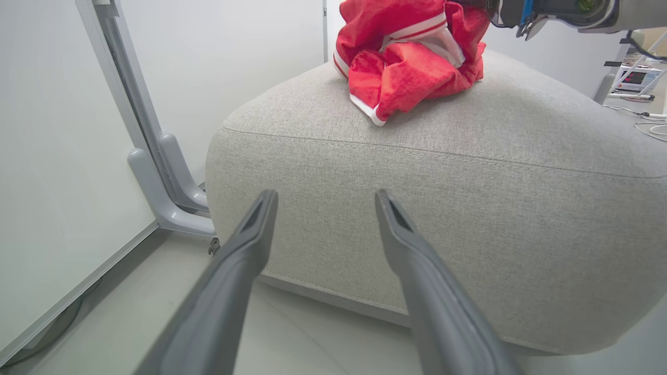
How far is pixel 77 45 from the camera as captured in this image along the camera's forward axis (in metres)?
0.369

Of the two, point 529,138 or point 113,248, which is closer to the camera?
point 529,138

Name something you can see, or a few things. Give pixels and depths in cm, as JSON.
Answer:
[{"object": "grey metal post", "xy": [122, 78], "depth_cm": 45.0}, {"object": "plain white wall panel", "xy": [63, 156], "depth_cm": 37.3}, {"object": "grey seat", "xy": [469, 209], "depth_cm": 23.2}]

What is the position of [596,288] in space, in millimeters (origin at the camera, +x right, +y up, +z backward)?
(241, -100, -218)

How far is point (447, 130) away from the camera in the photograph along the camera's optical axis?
251 millimetres

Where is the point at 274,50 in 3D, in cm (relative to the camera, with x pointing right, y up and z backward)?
(-20.8, 46.2, -90.2)

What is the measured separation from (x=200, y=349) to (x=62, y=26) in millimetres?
541

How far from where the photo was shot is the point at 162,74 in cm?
51.9

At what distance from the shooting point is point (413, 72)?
238 millimetres

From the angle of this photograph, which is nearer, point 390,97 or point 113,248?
point 390,97

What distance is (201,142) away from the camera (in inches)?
25.62

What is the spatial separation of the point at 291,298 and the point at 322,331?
0.284 feet

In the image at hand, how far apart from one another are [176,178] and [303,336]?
1.445 ft

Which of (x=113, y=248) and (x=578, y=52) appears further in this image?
(x=578, y=52)

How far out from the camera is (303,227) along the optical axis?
11.91 inches

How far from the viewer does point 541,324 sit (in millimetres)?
255

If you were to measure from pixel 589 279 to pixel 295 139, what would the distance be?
313 mm

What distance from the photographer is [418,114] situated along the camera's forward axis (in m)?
0.272
